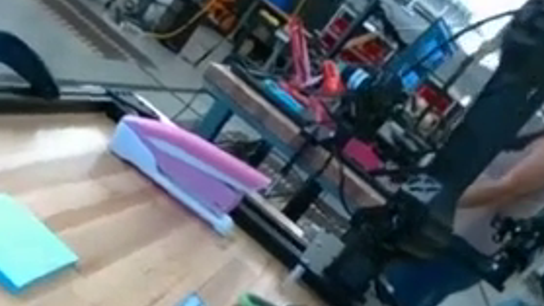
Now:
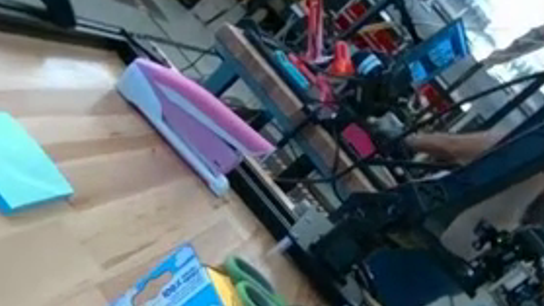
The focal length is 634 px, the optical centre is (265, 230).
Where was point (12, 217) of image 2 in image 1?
[20, 294]
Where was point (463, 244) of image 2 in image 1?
[482, 240]
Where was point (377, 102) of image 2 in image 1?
[372, 113]
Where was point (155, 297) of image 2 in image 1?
out of view
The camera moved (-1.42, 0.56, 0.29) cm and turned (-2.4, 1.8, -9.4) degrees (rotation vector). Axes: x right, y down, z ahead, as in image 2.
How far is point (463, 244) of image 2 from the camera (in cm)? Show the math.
Match in image 1: (482, 240)
Lens distortion: small
Corrected for the turn = (482, 240) rotated by (2.4, -1.8, 9.4) degrees = (458, 247)
Shift in x = 458 - 463 = -5 px, too small to triangulate
Depth by eye ~ 74.0 cm
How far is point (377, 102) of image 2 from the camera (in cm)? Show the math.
Match in image 1: (372, 113)
Lens distortion: small
Corrected for the turn = (372, 113) rotated by (2.4, -1.8, 9.4) degrees = (372, 104)
Shift in x = 372 - 377 = -5 px, too small to triangulate
Depth by eye ~ 193.0 cm
